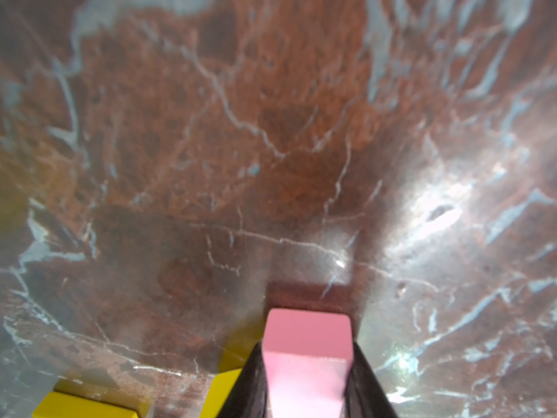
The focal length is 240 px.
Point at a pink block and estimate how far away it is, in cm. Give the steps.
Pixel: (308, 339)
Opposite edges: (265, 367), (350, 367)
Apparent span = 350 - 265 = 85 px
Actual span ≈ 2.8 cm
Distance = focal length * actual span / apparent span = 240 * 2.8 / 85 = 7.9 cm
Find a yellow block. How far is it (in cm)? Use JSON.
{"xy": [62, 410], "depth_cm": 15.9}
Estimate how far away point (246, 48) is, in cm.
4.6
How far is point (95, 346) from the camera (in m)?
0.122
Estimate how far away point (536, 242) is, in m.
0.062
